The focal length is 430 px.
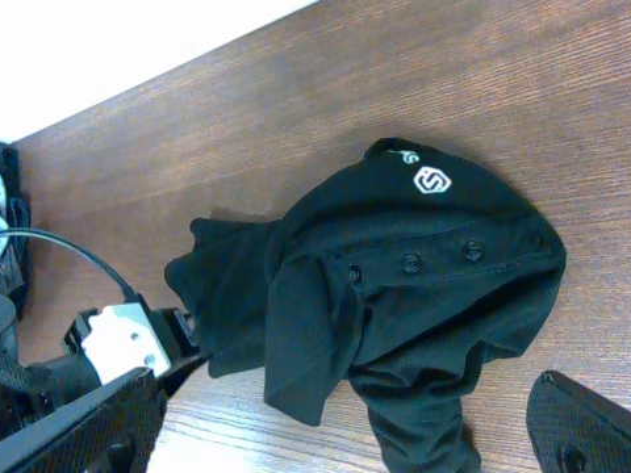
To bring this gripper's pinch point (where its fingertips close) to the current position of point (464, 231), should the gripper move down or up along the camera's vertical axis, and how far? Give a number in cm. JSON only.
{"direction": "up", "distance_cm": 3.7}

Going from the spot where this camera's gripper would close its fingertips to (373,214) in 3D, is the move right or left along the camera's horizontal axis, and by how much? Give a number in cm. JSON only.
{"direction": "right", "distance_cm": 3.2}

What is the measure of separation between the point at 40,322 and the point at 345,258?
56.2 cm

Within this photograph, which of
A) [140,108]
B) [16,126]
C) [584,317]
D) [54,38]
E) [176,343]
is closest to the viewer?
[584,317]

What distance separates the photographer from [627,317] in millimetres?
251

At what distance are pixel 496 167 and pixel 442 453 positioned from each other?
0.207m

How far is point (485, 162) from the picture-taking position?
306 millimetres

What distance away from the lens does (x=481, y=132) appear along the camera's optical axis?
1.012 ft

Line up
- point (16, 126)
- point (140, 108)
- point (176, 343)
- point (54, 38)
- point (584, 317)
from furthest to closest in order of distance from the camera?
point (16, 126) → point (140, 108) → point (54, 38) → point (176, 343) → point (584, 317)

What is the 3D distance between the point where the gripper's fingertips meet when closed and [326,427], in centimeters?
30.0

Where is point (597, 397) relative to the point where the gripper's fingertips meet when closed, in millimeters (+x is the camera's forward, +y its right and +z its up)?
(-21, 45, 5)

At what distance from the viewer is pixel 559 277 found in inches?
10.41

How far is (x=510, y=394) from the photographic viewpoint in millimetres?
286

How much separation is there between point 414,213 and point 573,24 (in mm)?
174

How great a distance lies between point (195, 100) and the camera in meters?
0.485

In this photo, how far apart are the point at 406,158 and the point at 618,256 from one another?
149 millimetres

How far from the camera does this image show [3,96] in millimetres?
567

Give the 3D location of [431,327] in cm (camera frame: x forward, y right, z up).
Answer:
(27.6, 7.7, -6.0)

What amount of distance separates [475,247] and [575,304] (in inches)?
3.18

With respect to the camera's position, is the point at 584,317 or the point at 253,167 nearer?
the point at 584,317

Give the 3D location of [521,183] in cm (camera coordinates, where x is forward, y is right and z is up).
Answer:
(29.1, 14.5, 3.8)

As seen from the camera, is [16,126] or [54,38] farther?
[16,126]

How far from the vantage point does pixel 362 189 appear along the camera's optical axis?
0.290 m

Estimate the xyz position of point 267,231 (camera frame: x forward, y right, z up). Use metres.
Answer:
(0.402, -0.044, 0.004)

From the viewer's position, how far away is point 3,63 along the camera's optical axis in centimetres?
49.0

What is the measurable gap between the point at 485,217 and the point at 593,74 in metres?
0.124

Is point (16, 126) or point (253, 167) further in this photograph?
point (16, 126)
